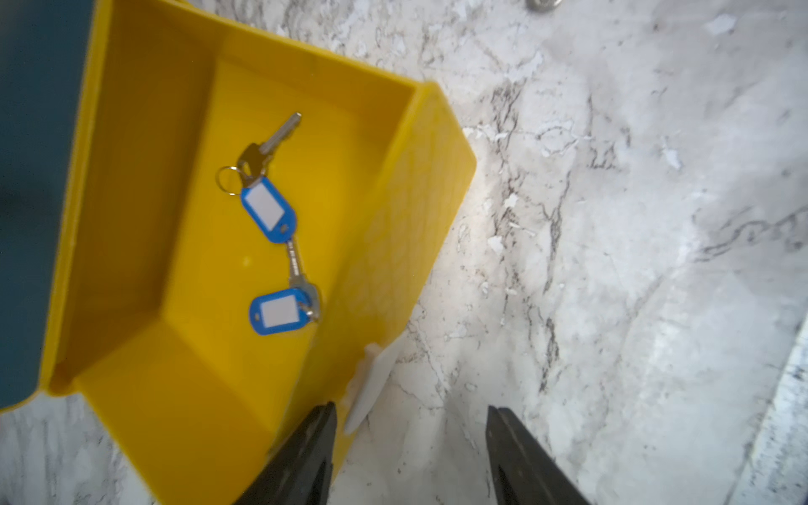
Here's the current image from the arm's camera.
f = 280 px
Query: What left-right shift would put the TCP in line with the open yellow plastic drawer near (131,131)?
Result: 15.7 cm to the left
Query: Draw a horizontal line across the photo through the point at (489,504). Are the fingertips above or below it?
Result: above
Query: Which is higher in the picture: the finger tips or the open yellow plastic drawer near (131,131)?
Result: the open yellow plastic drawer near (131,131)
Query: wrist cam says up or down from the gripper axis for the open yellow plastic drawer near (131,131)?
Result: up
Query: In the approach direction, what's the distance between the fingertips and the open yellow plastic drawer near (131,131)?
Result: 11.1 cm
